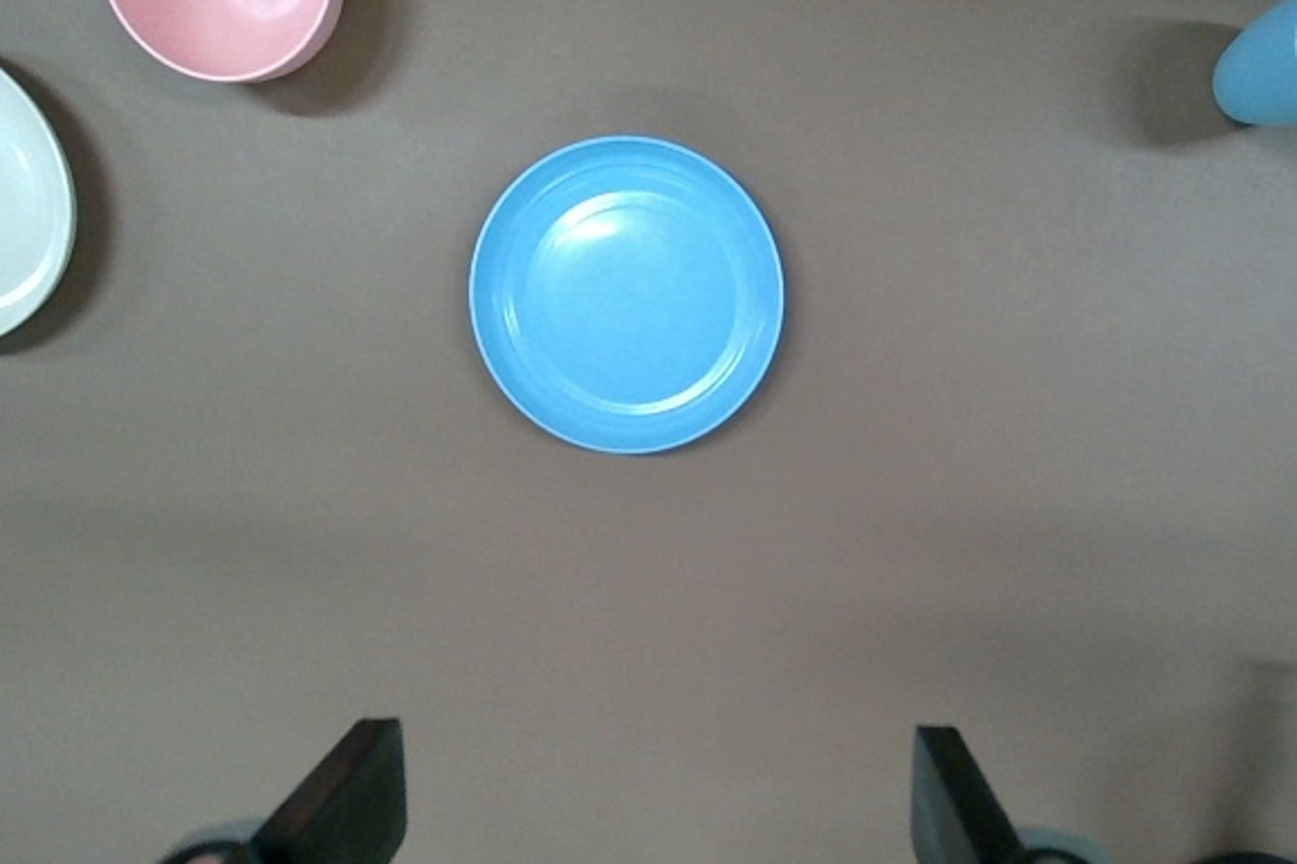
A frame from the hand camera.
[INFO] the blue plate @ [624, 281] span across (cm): 20
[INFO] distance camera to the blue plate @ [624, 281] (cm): 56
